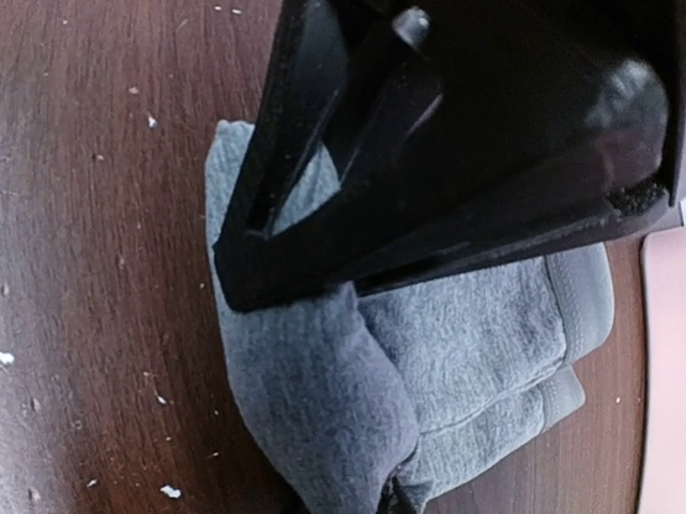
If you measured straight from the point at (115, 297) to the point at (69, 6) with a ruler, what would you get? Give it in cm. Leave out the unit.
7.9
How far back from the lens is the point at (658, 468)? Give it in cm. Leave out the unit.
23.9
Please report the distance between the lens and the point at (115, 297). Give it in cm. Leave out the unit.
8.5
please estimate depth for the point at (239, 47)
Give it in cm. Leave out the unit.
10.8
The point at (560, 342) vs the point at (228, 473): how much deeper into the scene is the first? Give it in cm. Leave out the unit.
3.4
